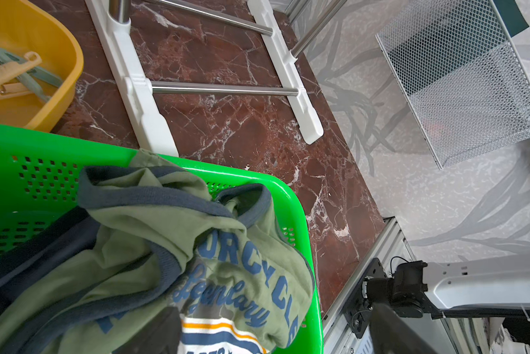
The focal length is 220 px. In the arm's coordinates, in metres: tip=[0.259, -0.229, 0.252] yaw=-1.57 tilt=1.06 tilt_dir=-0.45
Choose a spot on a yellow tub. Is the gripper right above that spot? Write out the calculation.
Yellow tub: at (46, 37)
Spot straight below the gripper: (197, 311)
Gap right in the picture ≈ -0.175 m
Gap up in the picture ≈ 0.256 m
Picture right, in the arm's axes = (cos(yaw), sin(yaw)) = (cos(-1.57), sin(-1.57)) = (0.001, -1.000)
Picture up, in the arm's axes = (-sin(yaw), cos(yaw)) = (1.000, 0.001)
Move = gap right · picture right + gap up · picture up = -0.175 · (0.001, -1.000) + 0.256 · (1.000, 0.001) = (0.256, 0.175) m
Goal = tip + move = (0.259, -0.229) + (0.256, 0.175) = (0.515, -0.054) m
Length of the move = √(0.256² + 0.175²) = 0.310 m
Lined up (within 0.02 m)? 0.310 ≥ 0.02, so no
